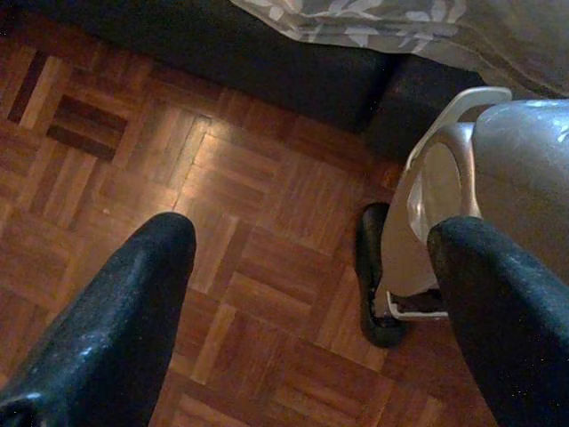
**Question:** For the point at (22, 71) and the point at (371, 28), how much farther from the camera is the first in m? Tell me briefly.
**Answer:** 0.341 m, approximately.

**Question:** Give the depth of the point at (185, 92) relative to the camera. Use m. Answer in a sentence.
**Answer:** I'd estimate 0.597 m.

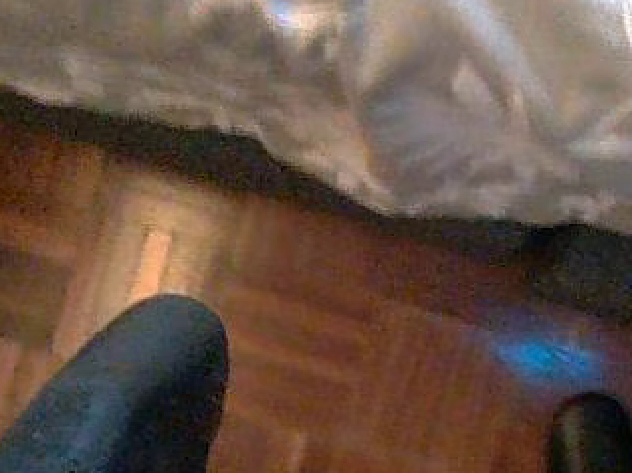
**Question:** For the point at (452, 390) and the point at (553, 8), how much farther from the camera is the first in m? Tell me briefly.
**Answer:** 0.430 m, approximately.

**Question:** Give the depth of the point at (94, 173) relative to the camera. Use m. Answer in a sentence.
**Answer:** I'd estimate 0.720 m.

